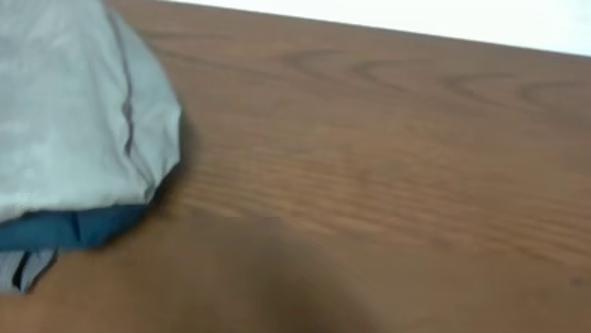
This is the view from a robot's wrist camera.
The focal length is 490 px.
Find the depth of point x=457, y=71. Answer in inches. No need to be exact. around 24 in
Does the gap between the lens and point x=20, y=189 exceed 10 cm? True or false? true
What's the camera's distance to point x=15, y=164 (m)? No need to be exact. around 0.33 m
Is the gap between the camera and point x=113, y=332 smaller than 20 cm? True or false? false
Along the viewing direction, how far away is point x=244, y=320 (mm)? around 372 mm
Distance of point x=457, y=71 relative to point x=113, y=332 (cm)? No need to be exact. around 49 cm
